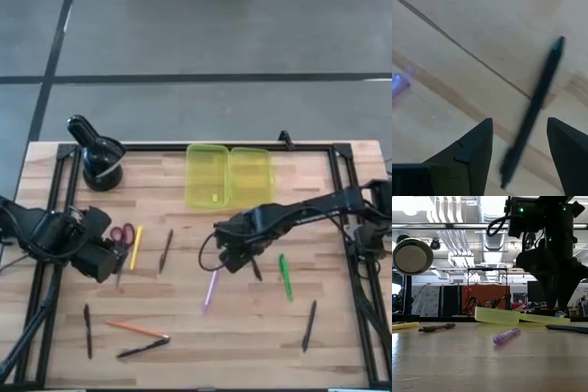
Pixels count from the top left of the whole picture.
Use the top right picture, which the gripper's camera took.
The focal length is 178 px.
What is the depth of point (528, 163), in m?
0.167
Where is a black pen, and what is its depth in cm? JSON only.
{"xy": [532, 109], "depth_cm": 15.1}
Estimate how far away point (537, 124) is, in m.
0.156
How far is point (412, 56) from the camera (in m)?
0.140
